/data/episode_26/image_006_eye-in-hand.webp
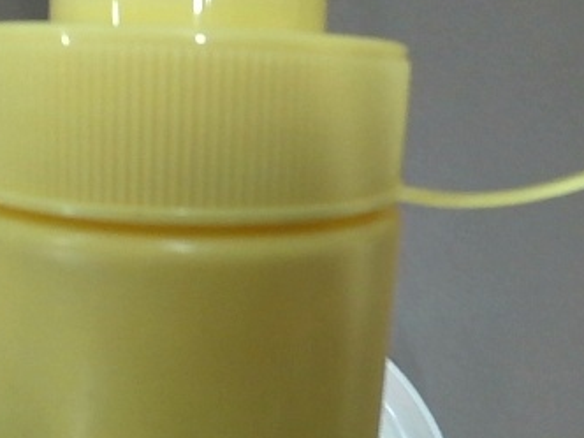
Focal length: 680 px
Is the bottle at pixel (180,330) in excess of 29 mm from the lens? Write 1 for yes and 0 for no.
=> 1
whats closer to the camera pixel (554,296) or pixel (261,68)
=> Should be pixel (261,68).
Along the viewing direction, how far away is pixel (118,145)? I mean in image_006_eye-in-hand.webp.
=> It's roughly 63 mm from the lens.
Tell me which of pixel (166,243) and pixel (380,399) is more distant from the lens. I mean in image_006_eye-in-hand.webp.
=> My answer is pixel (380,399).
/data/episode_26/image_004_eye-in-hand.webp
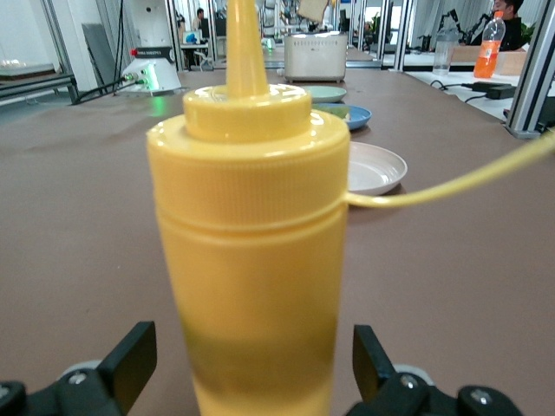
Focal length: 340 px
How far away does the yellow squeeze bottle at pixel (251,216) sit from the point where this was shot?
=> 96 mm from the camera.
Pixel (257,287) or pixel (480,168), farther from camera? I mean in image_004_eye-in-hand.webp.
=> Probably pixel (480,168).
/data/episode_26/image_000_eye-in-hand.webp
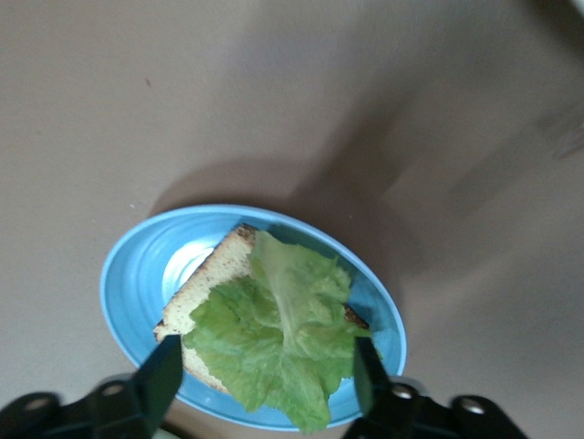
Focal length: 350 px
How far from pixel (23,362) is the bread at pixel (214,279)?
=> My estimate is 278 mm.
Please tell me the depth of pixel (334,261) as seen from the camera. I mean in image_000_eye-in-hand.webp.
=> The camera is 179 mm from pixel (334,261).
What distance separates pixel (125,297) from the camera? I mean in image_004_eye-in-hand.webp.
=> Estimated at 270 mm.
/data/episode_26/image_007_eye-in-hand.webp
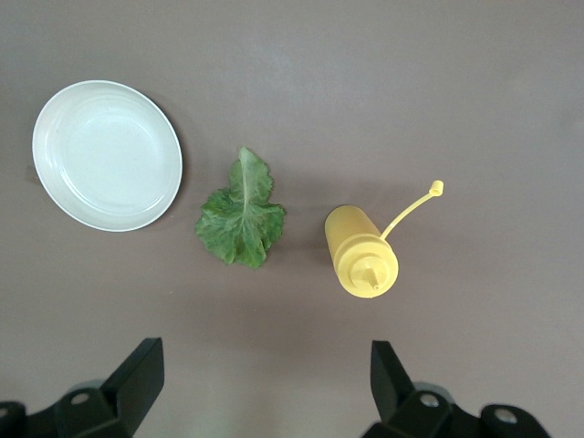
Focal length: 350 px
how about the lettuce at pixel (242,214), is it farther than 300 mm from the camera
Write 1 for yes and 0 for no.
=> 1
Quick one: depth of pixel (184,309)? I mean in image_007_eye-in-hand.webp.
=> It's 549 mm away.
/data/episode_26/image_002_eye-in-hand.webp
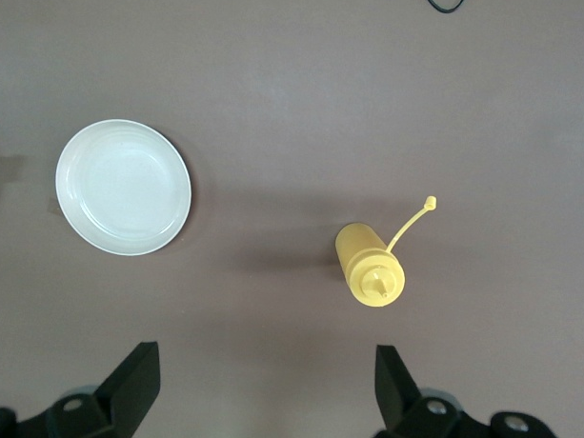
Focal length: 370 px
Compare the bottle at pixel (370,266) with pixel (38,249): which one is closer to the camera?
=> The bottle at pixel (370,266) sits closer.
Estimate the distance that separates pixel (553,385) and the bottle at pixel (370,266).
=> My estimate is 465 mm.
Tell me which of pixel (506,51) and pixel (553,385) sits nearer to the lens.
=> Pixel (506,51) is nearer.
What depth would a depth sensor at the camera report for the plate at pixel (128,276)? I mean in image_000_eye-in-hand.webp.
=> Depth: 229 mm.
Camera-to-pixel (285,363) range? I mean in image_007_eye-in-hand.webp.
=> It's roughly 572 mm from the lens.
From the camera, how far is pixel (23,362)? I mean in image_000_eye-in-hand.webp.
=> 348 mm from the camera.
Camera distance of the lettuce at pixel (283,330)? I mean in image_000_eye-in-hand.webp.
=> Maybe 197 mm.
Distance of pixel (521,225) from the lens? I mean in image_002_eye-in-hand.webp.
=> Maybe 551 mm.
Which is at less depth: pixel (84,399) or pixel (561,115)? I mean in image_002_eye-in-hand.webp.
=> Pixel (84,399) is closer.
